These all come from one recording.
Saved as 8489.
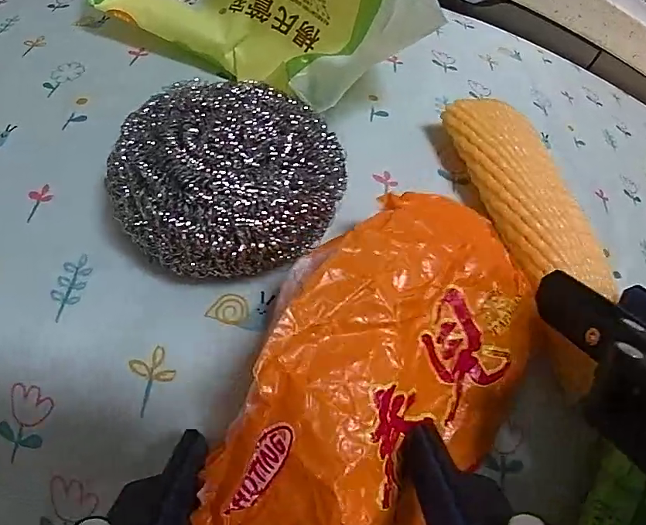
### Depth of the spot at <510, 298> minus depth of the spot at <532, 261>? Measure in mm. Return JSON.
{"estimate_mm": -25}

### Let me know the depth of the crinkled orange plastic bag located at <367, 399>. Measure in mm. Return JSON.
{"estimate_mm": 102}

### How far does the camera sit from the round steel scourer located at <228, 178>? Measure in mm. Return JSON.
{"estimate_mm": 132}

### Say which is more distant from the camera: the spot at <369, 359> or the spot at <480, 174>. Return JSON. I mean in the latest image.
{"estimate": "spot at <480, 174>"}

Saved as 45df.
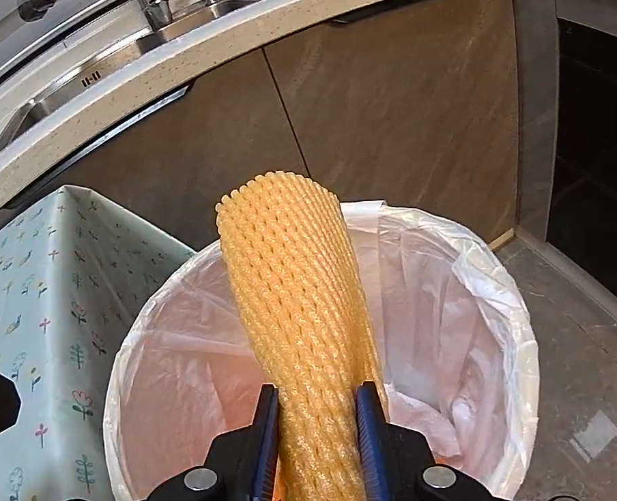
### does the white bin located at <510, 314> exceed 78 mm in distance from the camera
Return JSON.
{"estimate": true}

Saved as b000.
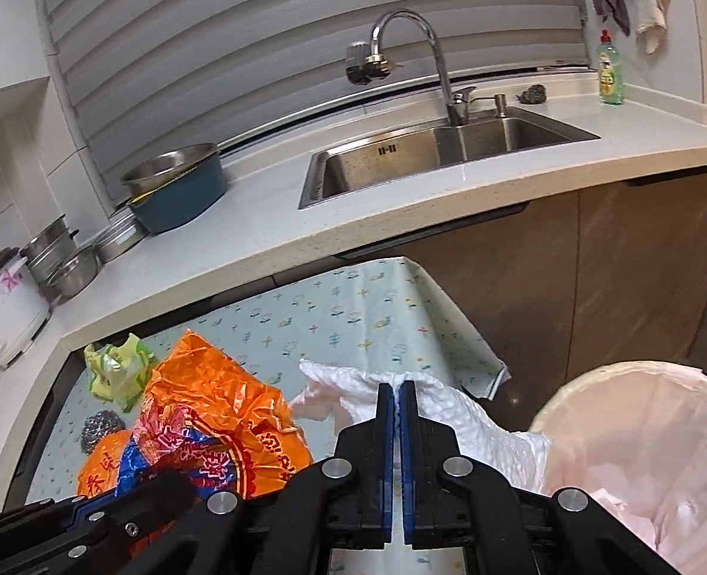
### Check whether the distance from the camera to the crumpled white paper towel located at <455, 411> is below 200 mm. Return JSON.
{"estimate": true}

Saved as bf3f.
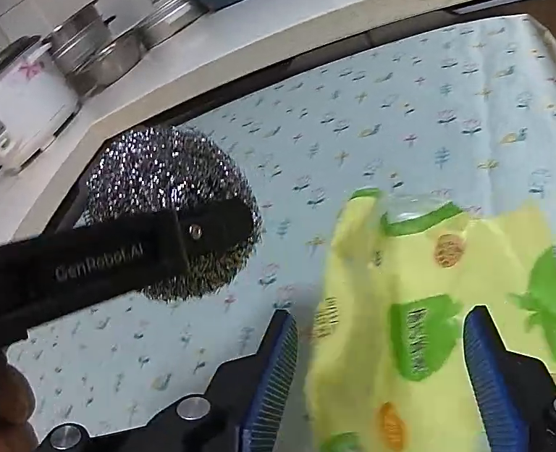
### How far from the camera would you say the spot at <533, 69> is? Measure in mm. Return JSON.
{"estimate_mm": 329}

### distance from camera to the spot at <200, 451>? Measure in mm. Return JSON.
{"estimate_mm": 74}

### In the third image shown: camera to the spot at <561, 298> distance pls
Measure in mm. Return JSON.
{"estimate_mm": 612}

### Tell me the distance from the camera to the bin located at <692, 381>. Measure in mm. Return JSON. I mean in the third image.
{"estimate_mm": 225}

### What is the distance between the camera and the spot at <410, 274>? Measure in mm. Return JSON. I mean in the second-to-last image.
{"estimate_mm": 479}

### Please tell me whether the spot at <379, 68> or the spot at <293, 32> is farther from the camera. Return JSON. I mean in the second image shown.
{"estimate": "spot at <379, 68>"}

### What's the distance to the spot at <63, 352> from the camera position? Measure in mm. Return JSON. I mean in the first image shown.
{"estimate_mm": 126}

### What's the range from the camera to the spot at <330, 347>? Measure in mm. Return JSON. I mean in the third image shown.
{"estimate_mm": 403}

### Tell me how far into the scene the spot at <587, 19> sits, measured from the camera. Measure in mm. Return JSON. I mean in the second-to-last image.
{"estimate_mm": 759}

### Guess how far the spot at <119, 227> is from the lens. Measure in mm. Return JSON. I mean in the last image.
{"estimate_mm": 108}

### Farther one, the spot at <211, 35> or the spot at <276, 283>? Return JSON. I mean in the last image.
{"estimate": "spot at <211, 35>"}

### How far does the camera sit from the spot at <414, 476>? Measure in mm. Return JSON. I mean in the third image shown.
{"estimate_mm": 76}

